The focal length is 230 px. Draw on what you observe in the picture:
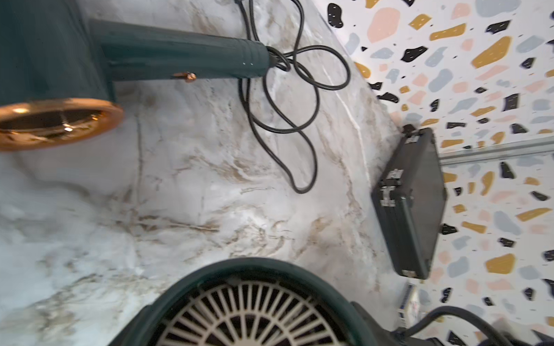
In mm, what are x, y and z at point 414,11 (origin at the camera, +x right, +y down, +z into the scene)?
(231, -257, 442)

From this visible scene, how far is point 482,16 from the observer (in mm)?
434

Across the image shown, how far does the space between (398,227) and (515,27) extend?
1.183 ft

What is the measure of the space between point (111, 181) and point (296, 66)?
275 mm

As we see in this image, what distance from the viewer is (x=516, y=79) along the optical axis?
0.52 meters

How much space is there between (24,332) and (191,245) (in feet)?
0.38

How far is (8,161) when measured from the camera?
4.95 inches

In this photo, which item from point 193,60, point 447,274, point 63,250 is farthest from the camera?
point 447,274

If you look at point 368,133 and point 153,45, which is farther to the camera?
point 368,133

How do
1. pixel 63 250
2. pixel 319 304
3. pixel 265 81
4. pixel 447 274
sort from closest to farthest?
pixel 319 304 < pixel 63 250 < pixel 265 81 < pixel 447 274

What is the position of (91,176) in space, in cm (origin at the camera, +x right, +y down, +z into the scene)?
(-13.6, 0.3, 15.6)

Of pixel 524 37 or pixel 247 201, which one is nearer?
pixel 247 201

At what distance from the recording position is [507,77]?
0.52 m

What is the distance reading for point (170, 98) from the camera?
206mm

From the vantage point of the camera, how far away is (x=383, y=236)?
52.7 centimetres

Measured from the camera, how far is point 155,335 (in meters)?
0.06

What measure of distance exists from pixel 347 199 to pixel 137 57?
372 millimetres

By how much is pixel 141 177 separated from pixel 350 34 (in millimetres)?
474

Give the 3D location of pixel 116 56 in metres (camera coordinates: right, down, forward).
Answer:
(-0.102, -0.068, 0.139)

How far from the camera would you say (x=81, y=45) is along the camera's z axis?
0.11 meters

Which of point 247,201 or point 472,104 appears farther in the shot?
point 472,104

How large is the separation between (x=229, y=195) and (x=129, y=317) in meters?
0.13

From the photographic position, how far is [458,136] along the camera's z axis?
2.294 ft
